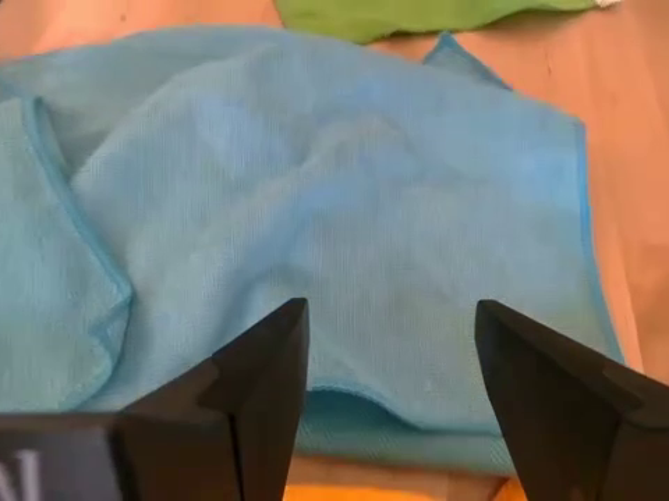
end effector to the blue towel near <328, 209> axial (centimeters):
13.9
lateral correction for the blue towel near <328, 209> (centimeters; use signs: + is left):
2.7
